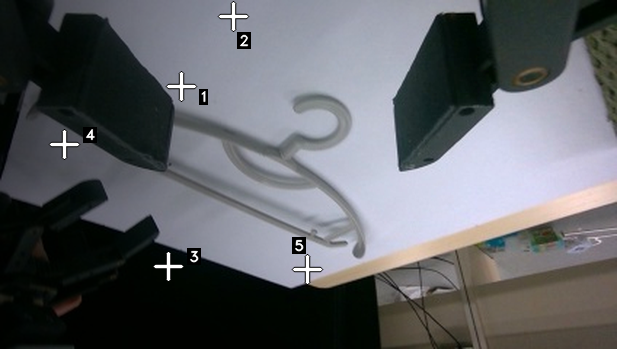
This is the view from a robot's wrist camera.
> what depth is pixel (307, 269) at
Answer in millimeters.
590 mm
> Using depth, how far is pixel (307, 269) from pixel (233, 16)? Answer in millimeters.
470 mm
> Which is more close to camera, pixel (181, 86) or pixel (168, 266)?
pixel (181, 86)
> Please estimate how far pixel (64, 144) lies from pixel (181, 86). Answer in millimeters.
177 mm
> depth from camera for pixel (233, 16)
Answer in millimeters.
226 mm
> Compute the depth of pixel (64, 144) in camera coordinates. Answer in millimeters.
346 mm
